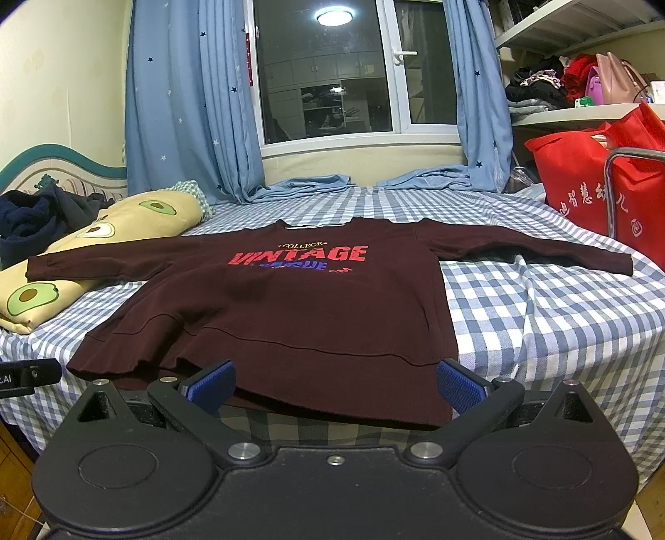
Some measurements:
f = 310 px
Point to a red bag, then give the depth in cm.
<582, 182>, 55 centimetres
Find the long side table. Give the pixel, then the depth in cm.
not in frame
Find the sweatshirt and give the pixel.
<290, 307>
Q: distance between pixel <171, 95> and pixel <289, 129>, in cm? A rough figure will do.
81
